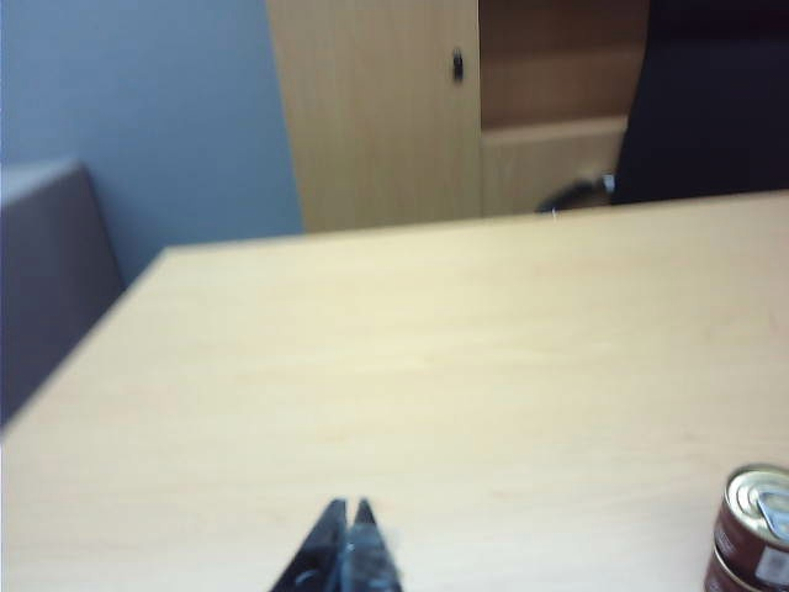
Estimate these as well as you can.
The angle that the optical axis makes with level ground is 26 degrees.
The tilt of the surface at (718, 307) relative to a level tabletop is 0 degrees.
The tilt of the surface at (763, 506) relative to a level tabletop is 3 degrees.
